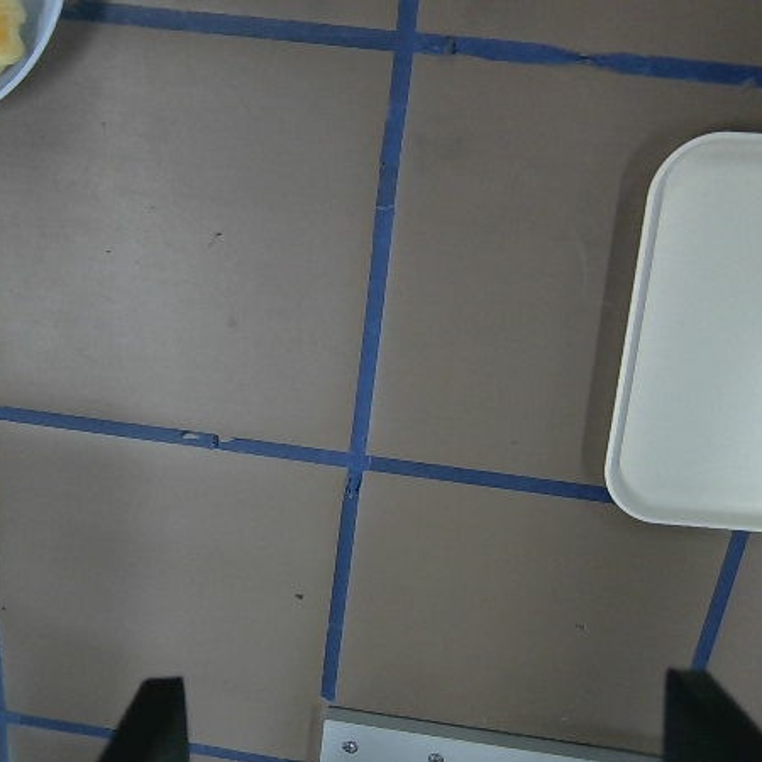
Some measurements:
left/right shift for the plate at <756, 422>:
21.4 centimetres to the right
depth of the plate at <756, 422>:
45.1 centimetres
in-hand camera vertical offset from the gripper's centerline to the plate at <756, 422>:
2.2 centimetres up
